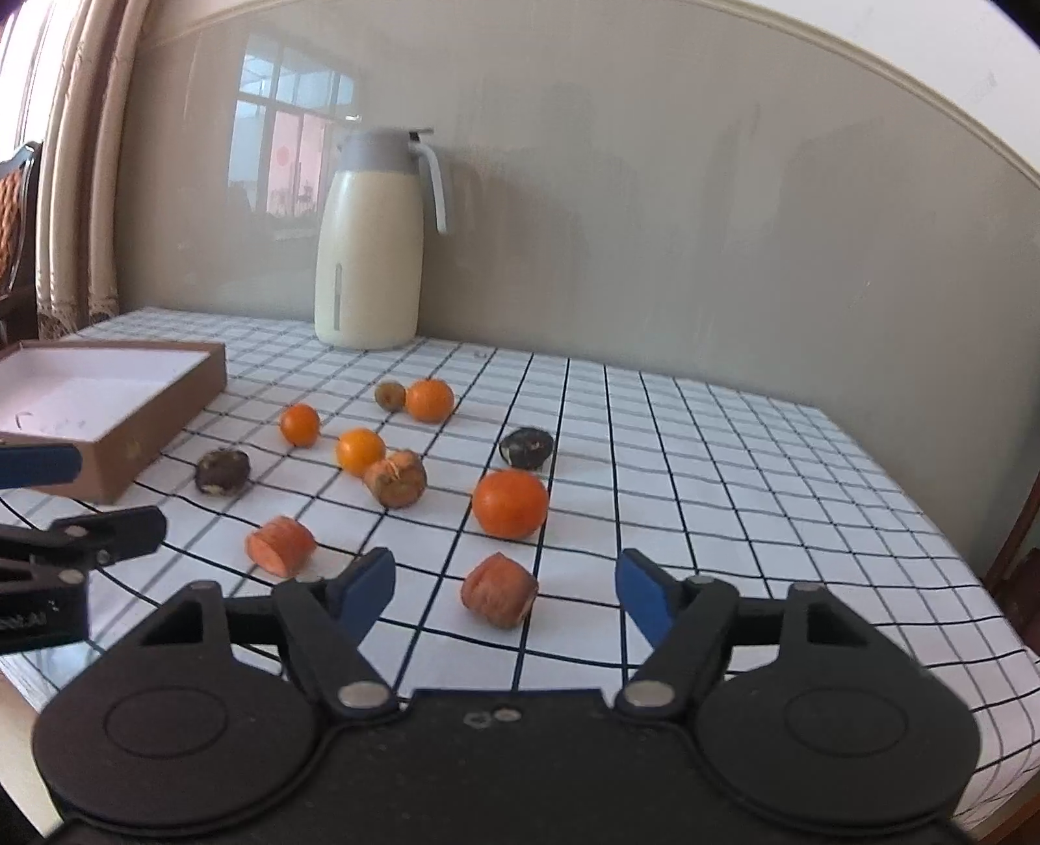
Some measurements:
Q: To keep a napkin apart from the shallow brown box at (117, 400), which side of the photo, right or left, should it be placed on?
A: right
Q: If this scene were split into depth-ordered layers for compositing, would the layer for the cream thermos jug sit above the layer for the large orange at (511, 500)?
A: no
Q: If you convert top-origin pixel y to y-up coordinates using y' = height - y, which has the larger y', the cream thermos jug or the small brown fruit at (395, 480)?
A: the cream thermos jug
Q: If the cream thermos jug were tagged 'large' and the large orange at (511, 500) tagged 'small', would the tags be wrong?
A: no
